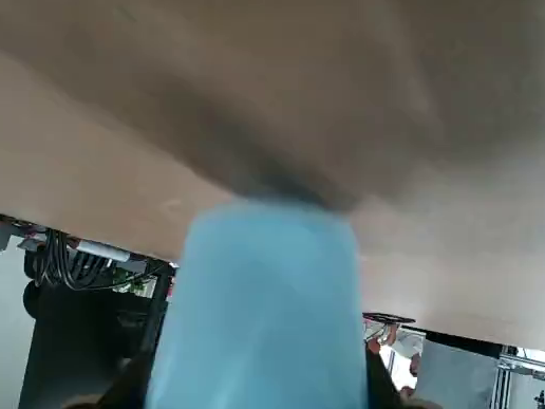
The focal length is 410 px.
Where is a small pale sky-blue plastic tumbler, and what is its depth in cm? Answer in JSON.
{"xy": [257, 389], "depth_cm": 11.2}
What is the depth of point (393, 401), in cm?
11.1
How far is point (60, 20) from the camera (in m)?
0.075
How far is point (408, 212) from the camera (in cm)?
13.7
